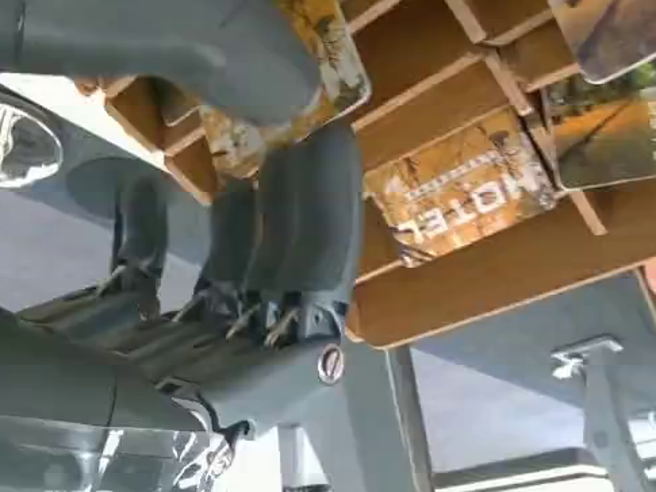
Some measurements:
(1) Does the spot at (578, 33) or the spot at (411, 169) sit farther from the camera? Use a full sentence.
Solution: Of the spot at (578, 33) and the spot at (411, 169), the camera is farther from the spot at (411, 169).
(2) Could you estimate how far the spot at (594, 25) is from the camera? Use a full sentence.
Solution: The camera is separated from the spot at (594, 25) by 14.9 centimetres.
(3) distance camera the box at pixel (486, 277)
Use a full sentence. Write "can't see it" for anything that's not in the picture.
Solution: The estimated depth of the box at pixel (486, 277) from the camera is 22.5 centimetres.
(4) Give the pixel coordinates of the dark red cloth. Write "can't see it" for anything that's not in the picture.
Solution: can't see it
